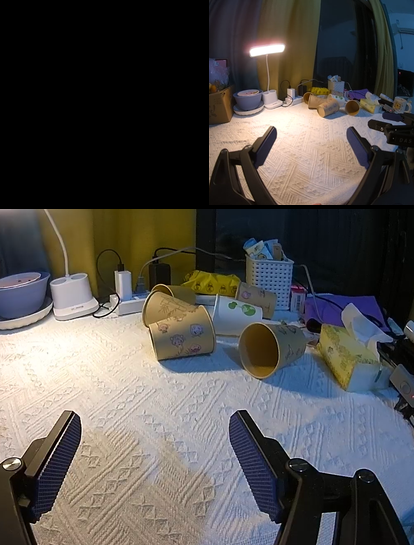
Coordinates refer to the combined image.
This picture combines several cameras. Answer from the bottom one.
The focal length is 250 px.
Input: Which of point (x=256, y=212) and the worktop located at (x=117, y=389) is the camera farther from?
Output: Point (x=256, y=212).
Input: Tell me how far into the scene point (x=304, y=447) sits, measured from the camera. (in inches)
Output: 9.5 inches.
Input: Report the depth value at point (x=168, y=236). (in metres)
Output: 0.491 metres.
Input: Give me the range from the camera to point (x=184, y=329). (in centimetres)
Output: 33.3 centimetres.
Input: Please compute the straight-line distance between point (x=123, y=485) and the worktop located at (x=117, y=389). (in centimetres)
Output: 13.5 centimetres.
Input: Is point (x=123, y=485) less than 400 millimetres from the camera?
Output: Yes.
